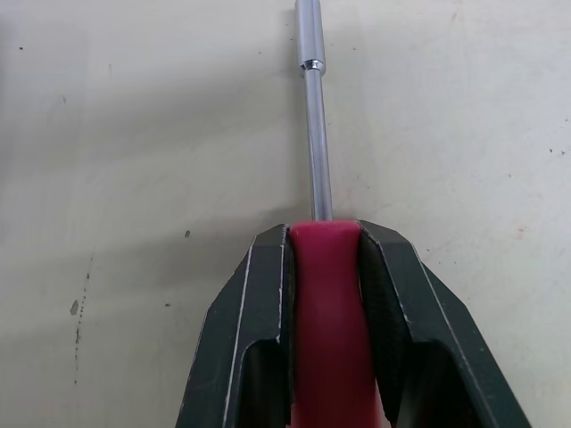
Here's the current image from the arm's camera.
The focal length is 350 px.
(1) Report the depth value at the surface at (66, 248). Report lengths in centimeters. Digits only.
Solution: 10.8
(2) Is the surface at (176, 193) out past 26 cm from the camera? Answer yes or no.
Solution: no
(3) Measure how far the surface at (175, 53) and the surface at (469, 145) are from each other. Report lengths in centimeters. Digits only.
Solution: 10.7
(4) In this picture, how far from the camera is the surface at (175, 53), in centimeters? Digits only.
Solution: 12.9
